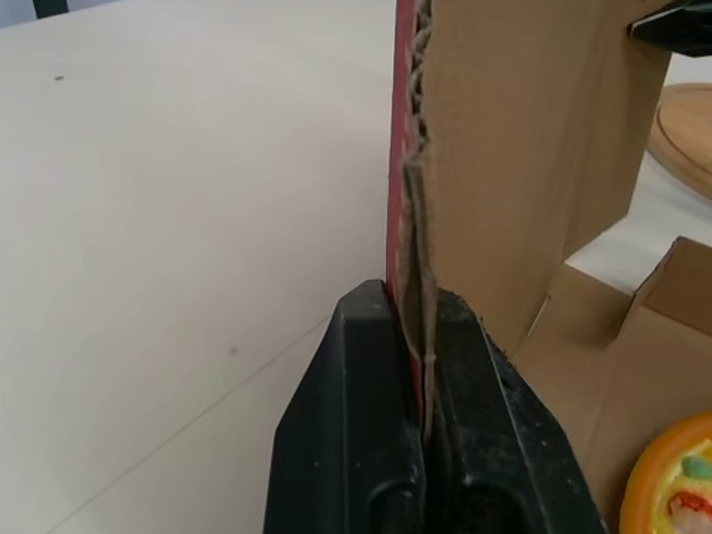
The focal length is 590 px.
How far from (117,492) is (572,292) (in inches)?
9.07

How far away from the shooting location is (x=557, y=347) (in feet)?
0.912

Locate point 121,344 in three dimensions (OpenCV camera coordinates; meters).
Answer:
(-0.105, 0.035, 0.259)

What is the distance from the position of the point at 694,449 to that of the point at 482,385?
21.2 cm

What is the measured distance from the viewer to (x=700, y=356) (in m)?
0.284

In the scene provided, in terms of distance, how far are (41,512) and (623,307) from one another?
0.906ft

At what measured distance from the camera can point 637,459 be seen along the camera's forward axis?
237mm

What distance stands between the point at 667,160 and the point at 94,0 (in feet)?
1.966

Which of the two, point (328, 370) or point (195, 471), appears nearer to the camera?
point (328, 370)

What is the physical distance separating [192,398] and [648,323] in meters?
0.223

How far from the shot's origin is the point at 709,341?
0.292 meters

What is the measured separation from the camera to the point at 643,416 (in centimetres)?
25.8

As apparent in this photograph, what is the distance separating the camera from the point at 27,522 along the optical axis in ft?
0.671

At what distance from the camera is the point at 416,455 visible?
0.201ft

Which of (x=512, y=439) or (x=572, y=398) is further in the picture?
(x=572, y=398)

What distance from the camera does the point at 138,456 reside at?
22.6 centimetres

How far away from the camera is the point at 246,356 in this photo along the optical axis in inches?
10.34

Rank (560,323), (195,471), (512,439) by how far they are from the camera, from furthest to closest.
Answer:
(560,323)
(195,471)
(512,439)

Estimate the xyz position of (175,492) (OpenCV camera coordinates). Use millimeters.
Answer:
(-67, 84, 218)

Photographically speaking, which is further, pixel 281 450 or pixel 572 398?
pixel 572 398

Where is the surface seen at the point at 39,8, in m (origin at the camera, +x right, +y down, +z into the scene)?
(-0.332, -0.271, 0.588)

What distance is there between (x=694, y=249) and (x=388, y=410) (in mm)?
250

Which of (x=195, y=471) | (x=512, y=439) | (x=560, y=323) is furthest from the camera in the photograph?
(x=560, y=323)
